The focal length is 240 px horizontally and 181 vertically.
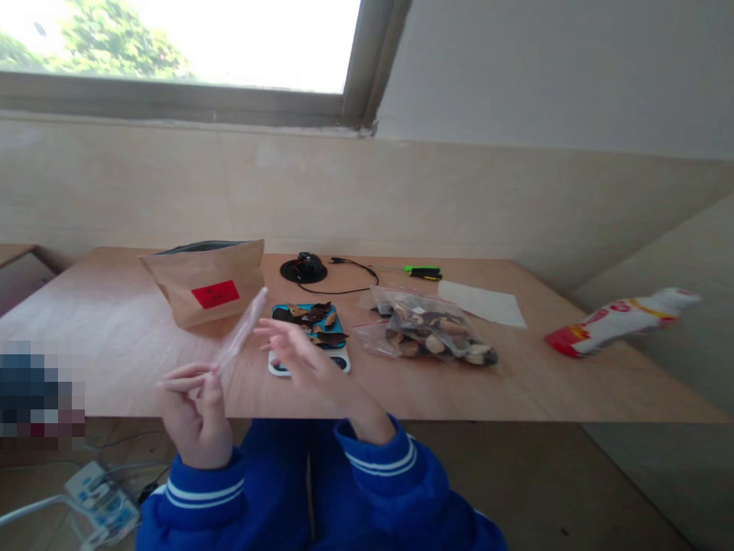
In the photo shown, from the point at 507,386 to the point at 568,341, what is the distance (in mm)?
170

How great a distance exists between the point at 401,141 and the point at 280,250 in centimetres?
43.1

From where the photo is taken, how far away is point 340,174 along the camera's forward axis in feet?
1.817

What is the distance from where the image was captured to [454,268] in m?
0.766

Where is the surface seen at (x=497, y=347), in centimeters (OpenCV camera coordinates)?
(23.1, 18.0, 54.6)

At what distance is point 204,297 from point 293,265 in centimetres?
28.5

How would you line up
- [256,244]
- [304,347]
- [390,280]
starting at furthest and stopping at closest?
[390,280] > [256,244] > [304,347]

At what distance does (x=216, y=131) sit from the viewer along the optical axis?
417 millimetres

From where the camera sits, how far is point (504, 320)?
617mm

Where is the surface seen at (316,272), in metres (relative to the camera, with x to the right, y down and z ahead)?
(-0.128, -0.009, 0.611)

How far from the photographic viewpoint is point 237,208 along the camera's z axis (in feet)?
1.834

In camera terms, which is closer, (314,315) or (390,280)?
(314,315)

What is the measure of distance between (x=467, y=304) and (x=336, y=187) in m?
0.466

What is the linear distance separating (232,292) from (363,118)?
1.635ft

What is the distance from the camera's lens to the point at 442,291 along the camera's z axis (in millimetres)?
673

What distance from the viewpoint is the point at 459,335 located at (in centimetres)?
46.1

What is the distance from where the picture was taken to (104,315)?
35.4cm

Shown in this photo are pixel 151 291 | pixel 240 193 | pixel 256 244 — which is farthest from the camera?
pixel 240 193

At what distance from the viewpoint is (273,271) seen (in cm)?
59.5

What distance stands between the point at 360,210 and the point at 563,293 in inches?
28.83

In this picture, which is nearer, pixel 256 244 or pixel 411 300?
pixel 256 244

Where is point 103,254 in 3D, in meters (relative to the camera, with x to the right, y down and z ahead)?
(-0.712, -0.078, 0.501)
